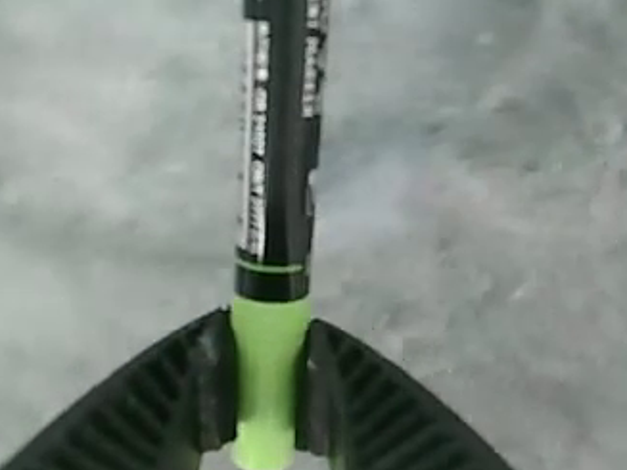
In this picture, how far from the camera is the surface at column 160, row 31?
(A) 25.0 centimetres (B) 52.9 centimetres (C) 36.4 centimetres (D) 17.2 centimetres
(D)
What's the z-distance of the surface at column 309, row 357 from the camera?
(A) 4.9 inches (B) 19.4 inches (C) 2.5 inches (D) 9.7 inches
(A)
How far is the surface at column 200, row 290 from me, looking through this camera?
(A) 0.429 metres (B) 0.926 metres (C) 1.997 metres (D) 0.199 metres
(D)
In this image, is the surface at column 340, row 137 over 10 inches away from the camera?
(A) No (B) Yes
(A)
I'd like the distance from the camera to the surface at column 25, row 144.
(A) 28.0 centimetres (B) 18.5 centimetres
(B)
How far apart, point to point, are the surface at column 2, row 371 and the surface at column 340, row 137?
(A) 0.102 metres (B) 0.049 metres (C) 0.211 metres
(A)
